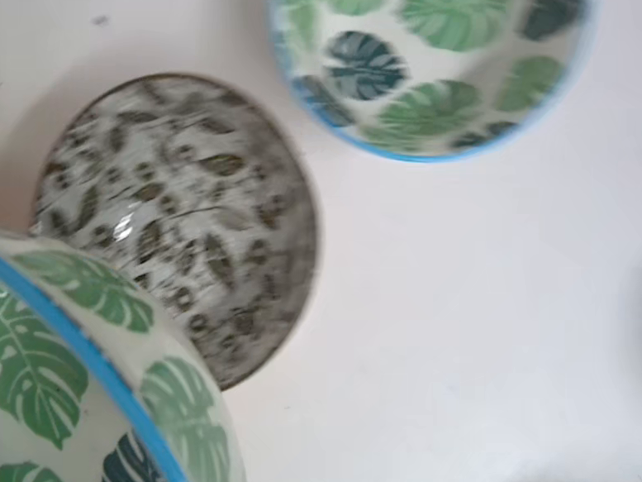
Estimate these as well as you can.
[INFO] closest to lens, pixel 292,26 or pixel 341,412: Pixel 292,26
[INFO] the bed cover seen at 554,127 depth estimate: Can't see any bed cover
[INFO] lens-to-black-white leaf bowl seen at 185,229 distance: 255 mm
